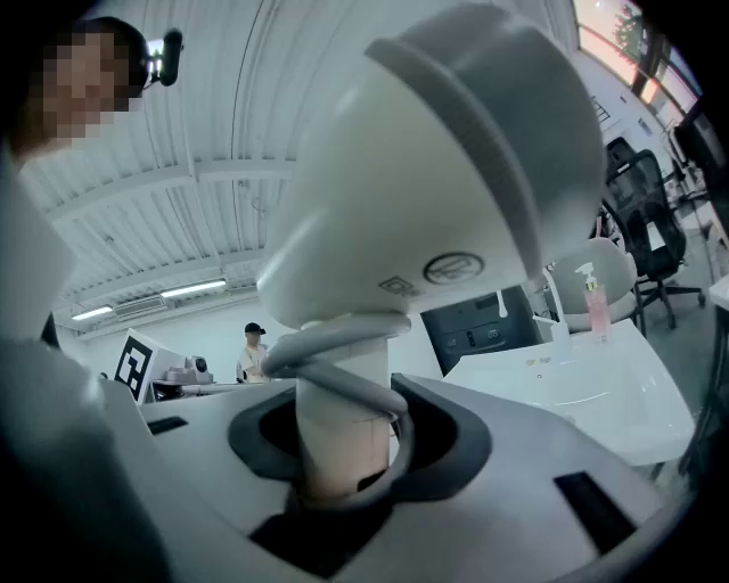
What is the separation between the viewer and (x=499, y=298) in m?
0.565

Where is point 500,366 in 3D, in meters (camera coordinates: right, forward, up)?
(0.536, 0.541, -0.307)

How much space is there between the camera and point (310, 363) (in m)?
0.069

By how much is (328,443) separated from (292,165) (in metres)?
2.195

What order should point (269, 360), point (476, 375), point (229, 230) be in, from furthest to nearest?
point (229, 230), point (476, 375), point (269, 360)

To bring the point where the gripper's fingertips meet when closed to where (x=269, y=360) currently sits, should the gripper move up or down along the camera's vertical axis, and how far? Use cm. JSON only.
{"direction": "up", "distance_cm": 2.0}

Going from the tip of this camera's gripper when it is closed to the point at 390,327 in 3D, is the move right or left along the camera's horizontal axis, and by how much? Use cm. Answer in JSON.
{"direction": "right", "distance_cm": 1.9}

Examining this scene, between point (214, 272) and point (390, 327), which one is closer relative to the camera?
point (390, 327)

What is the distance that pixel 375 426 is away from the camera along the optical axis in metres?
0.071

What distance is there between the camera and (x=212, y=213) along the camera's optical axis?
1.665 meters

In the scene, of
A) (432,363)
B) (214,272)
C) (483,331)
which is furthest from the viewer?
(214,272)

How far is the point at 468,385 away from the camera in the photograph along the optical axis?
1.791 ft

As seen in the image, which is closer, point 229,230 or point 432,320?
point 432,320

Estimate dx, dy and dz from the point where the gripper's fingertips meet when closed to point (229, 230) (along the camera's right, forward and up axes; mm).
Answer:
(-1977, 1985, 903)

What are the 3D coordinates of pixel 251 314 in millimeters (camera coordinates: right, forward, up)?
(-2770, 3760, -652)

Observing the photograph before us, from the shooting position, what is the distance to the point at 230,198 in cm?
163.4

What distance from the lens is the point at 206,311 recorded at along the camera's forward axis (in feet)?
10.710

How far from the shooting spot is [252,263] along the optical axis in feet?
10.494

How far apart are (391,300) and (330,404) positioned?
55 mm

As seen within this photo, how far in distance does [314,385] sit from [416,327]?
37.53 inches

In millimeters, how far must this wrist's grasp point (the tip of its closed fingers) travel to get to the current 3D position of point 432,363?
1004

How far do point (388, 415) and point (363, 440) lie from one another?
0.69 inches

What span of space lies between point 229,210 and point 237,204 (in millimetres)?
145

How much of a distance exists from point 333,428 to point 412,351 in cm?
92.6

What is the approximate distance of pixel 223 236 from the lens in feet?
6.991

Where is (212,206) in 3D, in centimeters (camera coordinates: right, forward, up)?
(-185.4, 158.2, 99.8)

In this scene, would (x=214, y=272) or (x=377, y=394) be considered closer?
(x=377, y=394)
